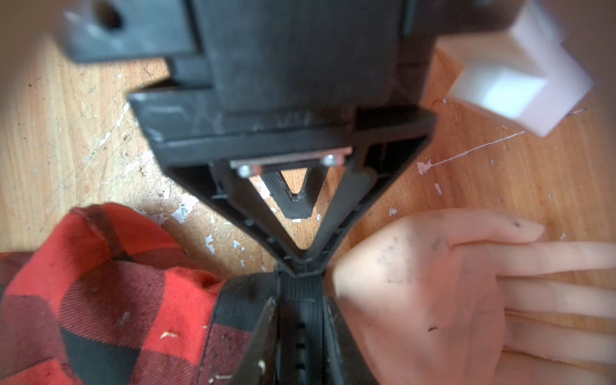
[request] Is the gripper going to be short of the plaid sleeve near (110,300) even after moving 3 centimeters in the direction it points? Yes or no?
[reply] No.
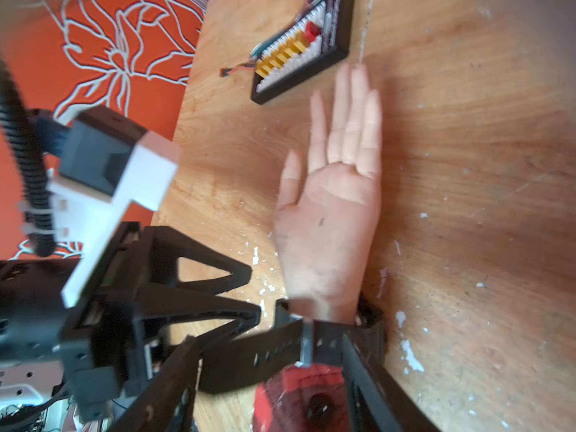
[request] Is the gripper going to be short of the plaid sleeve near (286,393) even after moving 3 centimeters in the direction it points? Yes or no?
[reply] No.
